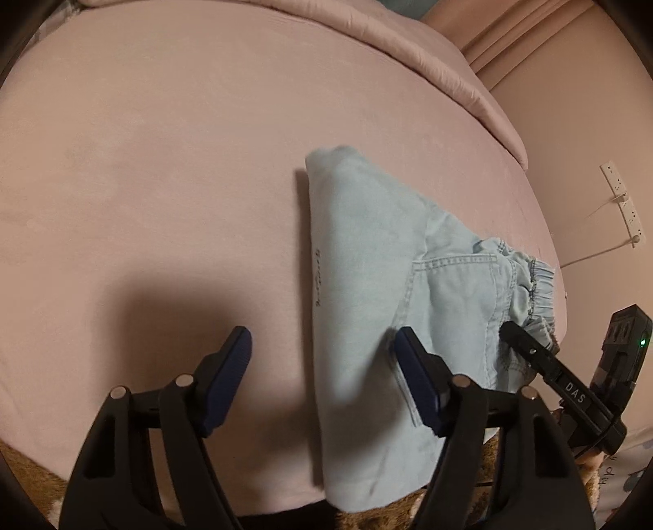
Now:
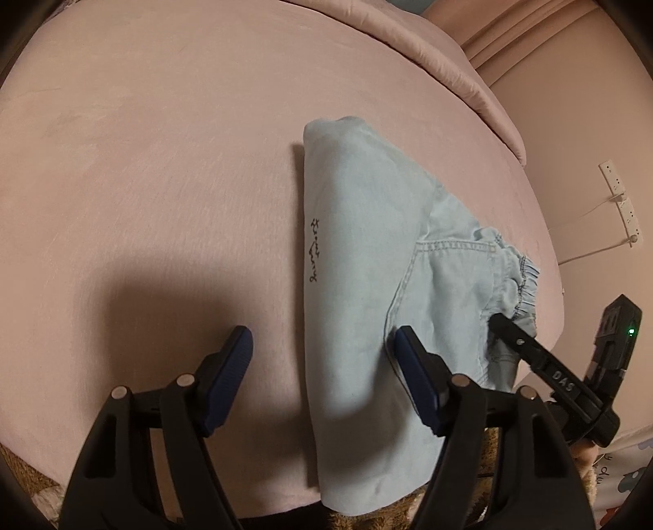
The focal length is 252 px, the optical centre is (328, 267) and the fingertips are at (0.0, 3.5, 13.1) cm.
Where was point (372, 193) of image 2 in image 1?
[366, 221]
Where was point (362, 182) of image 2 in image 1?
[355, 210]
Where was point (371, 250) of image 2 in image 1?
[368, 273]
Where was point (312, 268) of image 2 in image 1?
[317, 294]
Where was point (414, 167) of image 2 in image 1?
[405, 191]
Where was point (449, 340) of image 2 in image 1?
[446, 354]
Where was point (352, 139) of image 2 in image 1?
[343, 170]
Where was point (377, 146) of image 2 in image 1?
[368, 175]
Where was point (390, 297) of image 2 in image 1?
[390, 317]
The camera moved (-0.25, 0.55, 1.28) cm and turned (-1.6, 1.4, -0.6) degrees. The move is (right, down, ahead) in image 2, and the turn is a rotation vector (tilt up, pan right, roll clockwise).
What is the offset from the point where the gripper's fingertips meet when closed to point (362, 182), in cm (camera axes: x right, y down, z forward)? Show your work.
Same point in image 1: (355, 210)
Lens distortion: too large to triangulate
Estimated depth ≈ 12.1 cm
Right of the camera ≈ 1.7 cm
Down from the camera ≈ -4.3 cm
Offset = (right, down, depth) - fingertips = (1.7, -4.3, 12.1) - (0.0, 3.5, 13.1) = (1.7, -7.8, -1.0) cm
Between the fingers? no
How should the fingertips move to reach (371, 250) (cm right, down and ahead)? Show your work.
Same point in image 1: (368, 273)
Lens distortion: too large to triangulate
Estimated depth ≈ 11.7 cm
Right of the camera = (x - centre x) * depth / focal length = (371 - 328) * 11.7 / 252 = 2.0 cm
Down from the camera = (y - centre y) * depth / focal length = (250 - 267) * 11.7 / 252 = -0.8 cm
Offset = (right, down, depth) - fingertips = (2.0, -0.8, 11.7) - (0.0, 3.5, 13.1) = (2.0, -4.3, -1.4) cm
Between the fingers? no
